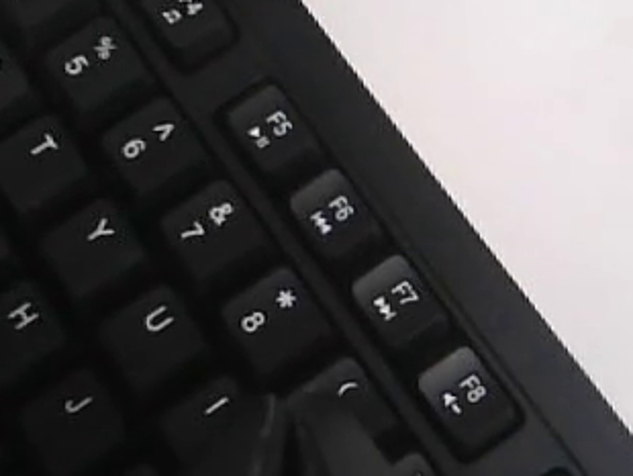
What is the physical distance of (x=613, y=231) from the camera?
20.1cm

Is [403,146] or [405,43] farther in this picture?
[405,43]

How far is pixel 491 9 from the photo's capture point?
20.9cm

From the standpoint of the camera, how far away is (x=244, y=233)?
0.175m

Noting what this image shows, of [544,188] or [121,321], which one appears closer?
[121,321]

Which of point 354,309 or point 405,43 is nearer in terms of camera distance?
point 354,309

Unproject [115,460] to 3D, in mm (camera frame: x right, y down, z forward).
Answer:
(-34, 37, 167)

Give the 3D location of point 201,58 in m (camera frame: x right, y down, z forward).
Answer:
(-0.021, -0.033, 0.184)

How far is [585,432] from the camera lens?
0.563ft

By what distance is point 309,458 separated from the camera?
9.8 cm

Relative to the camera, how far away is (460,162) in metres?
0.202

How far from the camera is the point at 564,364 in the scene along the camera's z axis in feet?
0.572

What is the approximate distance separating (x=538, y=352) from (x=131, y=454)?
0.071 meters

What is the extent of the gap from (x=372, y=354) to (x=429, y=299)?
0.045ft

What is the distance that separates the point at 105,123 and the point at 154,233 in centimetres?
2.3

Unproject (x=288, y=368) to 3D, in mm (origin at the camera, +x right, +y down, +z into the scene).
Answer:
(-5, 22, 170)

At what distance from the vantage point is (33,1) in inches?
7.23

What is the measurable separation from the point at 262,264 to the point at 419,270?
0.090 feet

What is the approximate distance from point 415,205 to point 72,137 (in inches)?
2.48

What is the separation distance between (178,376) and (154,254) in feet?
0.073

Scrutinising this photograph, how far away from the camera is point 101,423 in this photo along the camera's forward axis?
168 millimetres
